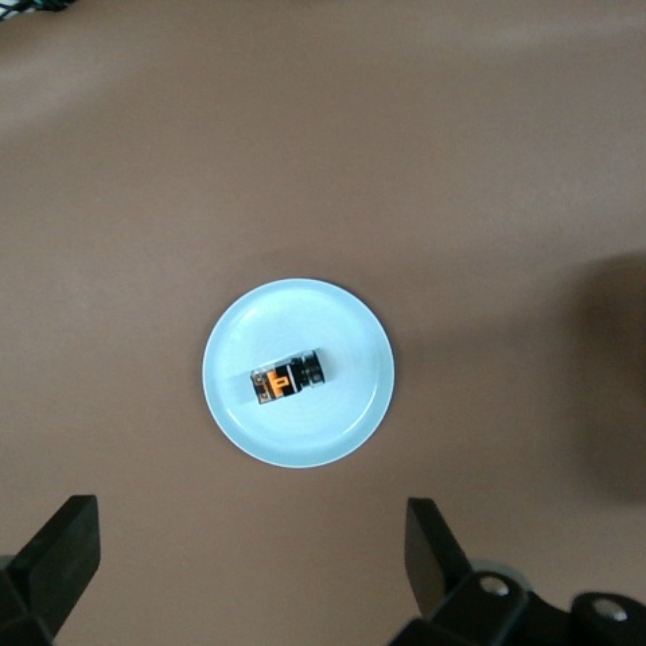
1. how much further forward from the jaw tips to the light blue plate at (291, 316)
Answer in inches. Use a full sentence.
Along the gripper's pointing direction, the light blue plate at (291, 316) lies ahead of the fingertips by 13.6 in.
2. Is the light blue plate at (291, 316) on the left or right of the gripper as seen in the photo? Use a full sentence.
To bring the tool in line with the light blue plate at (291, 316), nudge it right.
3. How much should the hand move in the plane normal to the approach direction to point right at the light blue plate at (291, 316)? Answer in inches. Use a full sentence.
In the gripper frame, pointing the fingers straight at the light blue plate at (291, 316) calls for a shift of 0.6 in to the right and 1.7 in up.
